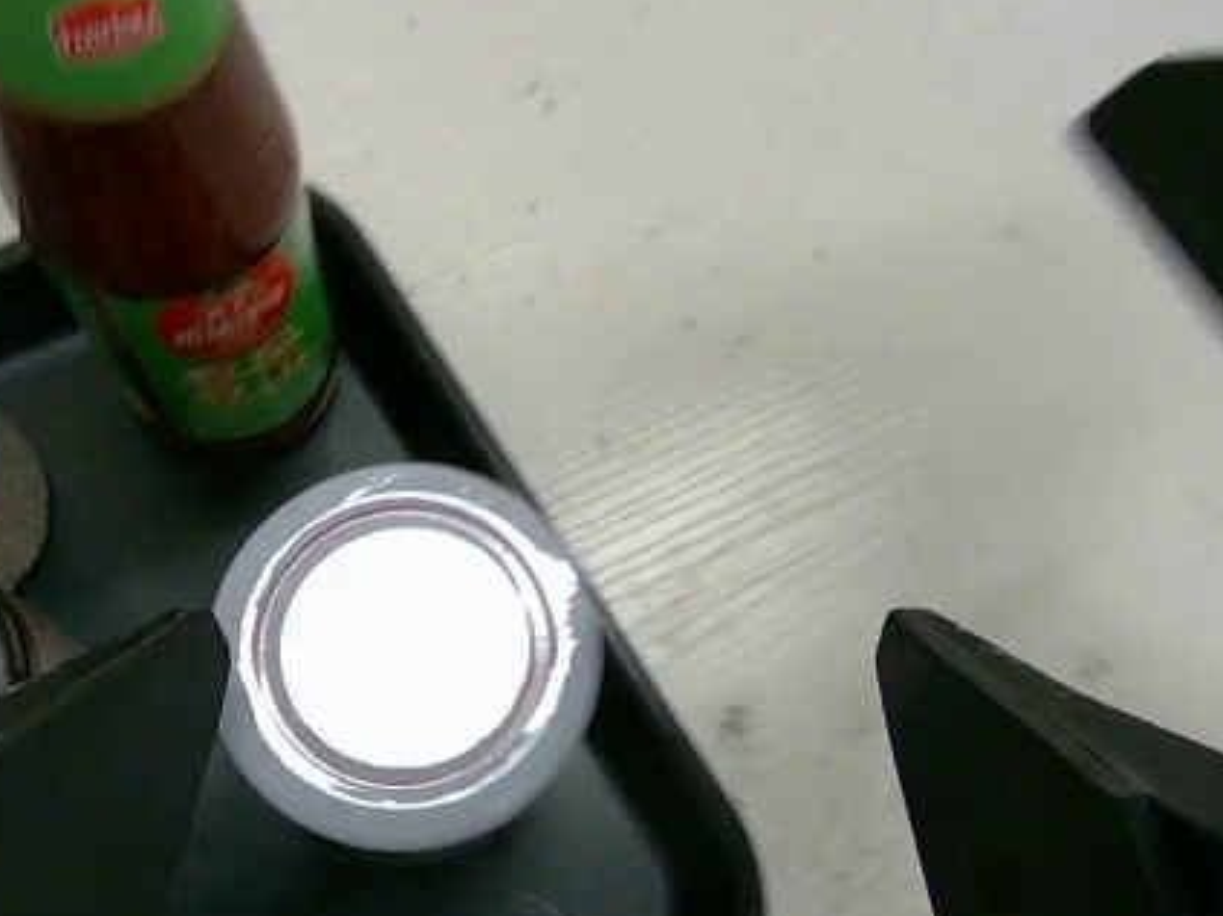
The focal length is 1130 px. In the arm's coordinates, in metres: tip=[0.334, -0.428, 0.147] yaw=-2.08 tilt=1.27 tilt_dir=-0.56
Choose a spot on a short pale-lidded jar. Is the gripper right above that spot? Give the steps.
Short pale-lidded jar: at (409, 657)
Spot straight below the gripper: (526, 687)
Error right in the picture ≈ -0.018 m
Error up in the picture ≈ 0.004 m
Picture right, in the arm's axes = (cos(yaw), sin(yaw)) = (cos(-2.08), sin(-2.08)) = (-0.487, -0.873)
Picture up, in the arm's axes = (-sin(yaw), cos(yaw)) = (0.873, -0.487)
Move = error right × picture right + error up × picture up = -0.018 × (-0.487, -0.873) + 0.004 × (0.873, -0.487) = (0.012, 0.014) m
Goal = tip + move = (0.334, -0.428) + (0.012, 0.014) = (0.346, -0.414) m
Distance to move = √(0.012² + 0.014²) = 0.018 m
Lined up (within 0.02 m)? 0.018 < 0.02, so yes
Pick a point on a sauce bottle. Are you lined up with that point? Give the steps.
Sauce bottle: at (157, 151)
Spot straight below the gripper: (526, 687)
Error right in the picture ≈ -0.061 m
Error up in the picture ≈ 0.074 m
Picture right, in the arm's axes = (cos(yaw), sin(yaw)) = (cos(-2.08), sin(-2.08)) = (-0.487, -0.873)
Picture up, in the arm's axes = (-sin(yaw), cos(yaw)) = (0.873, -0.487)
Move = error right × picture right + error up × picture up = -0.061 × (-0.487, -0.873) + 0.074 × (0.873, -0.487) = (0.094, 0.017) m
Goal = tip + move = (0.334, -0.428) + (0.094, 0.017) = (0.428, -0.411) m
Distance to move = √(0.094² + 0.017²) = 0.096 m
Lined up (within 0.02 m)? 0.096 ≥ 0.02, so no
